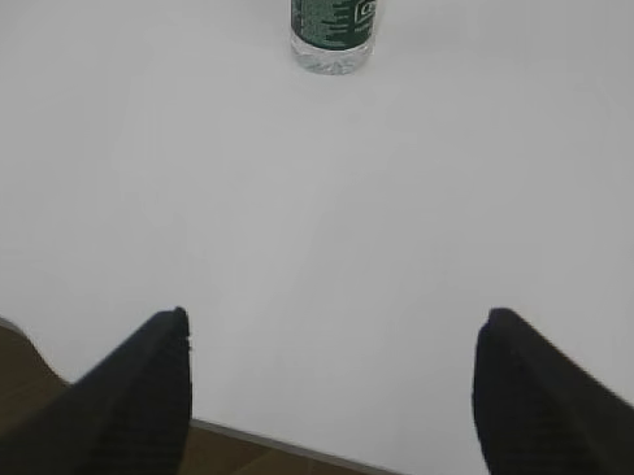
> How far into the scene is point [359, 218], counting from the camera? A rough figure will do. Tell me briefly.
I'd estimate 40 centimeters.
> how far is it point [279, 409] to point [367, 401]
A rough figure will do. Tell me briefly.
It comes to 5 centimeters.
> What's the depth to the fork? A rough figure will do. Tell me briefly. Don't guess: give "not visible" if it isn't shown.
not visible
